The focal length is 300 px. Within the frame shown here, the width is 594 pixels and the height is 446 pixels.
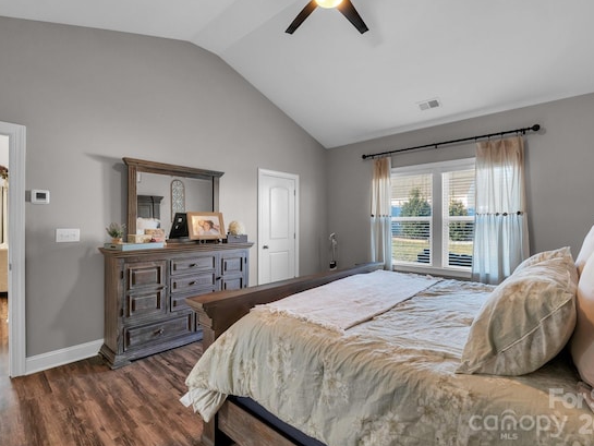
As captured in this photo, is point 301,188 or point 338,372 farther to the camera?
point 301,188

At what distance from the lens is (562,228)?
3.03m

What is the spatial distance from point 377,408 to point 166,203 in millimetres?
2995

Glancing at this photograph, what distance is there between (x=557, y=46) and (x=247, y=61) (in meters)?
3.21

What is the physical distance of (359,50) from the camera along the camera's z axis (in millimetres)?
3140

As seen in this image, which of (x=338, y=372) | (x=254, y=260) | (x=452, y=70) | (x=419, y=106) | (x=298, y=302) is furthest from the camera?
(x=254, y=260)

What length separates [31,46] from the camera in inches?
105

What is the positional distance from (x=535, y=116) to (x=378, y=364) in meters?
3.54

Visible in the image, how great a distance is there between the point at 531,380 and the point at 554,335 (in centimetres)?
16

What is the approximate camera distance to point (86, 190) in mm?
2963

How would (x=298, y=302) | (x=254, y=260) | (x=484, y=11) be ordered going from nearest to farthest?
(x=298, y=302), (x=484, y=11), (x=254, y=260)

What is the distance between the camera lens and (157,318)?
3008mm

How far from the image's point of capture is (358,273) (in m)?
2.88

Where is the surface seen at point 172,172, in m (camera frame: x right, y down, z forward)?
(-1.37, -0.56, 3.42)

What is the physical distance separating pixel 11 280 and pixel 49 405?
1074 millimetres

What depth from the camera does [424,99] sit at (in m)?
3.53

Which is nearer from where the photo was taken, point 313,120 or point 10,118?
point 10,118

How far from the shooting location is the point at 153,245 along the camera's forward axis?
2986mm

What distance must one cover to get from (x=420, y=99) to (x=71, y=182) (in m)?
3.78

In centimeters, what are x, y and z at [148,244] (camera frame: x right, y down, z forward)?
(-140, 21, 295)

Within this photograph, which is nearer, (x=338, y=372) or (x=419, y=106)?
(x=338, y=372)

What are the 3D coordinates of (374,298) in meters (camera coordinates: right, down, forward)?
(0.50, 0.48, 1.93)

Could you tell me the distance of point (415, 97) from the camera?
3535mm
